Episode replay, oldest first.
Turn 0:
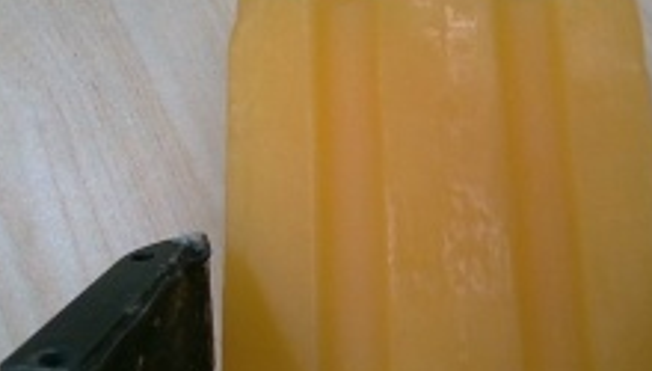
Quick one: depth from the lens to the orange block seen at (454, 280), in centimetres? 10.2
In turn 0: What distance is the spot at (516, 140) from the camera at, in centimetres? 10.8
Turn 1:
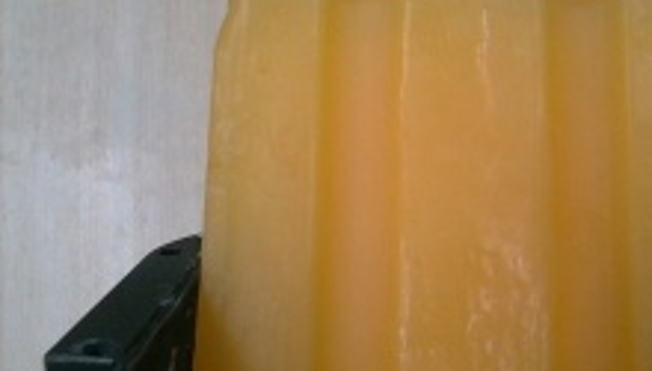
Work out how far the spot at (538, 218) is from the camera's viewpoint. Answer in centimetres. 7.5
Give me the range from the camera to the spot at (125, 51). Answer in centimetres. 24.2
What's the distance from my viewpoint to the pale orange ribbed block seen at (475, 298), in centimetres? 7.3
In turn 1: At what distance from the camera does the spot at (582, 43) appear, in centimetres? 8.2
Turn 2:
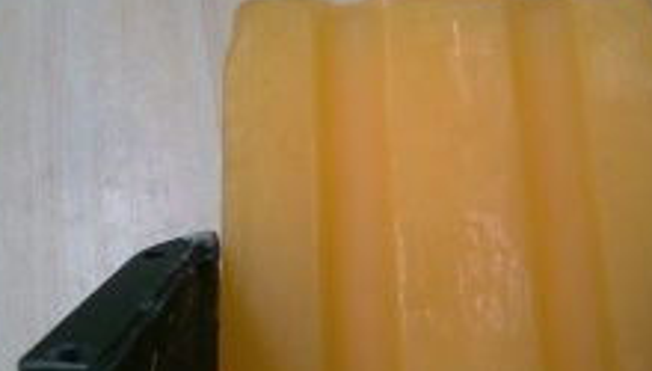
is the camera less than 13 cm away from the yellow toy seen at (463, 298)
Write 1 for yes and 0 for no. 1
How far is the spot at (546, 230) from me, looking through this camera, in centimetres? 8.0
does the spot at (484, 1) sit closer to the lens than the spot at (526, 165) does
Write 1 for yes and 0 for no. 0
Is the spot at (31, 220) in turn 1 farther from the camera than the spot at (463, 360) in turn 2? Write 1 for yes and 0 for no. 1
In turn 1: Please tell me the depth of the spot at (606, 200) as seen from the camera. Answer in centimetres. 7.6
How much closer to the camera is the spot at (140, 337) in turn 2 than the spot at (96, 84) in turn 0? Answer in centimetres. 7.6
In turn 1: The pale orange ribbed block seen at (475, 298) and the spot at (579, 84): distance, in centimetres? 3.1
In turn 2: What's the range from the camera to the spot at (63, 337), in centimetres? 7.0
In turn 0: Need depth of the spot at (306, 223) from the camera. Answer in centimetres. 10.6
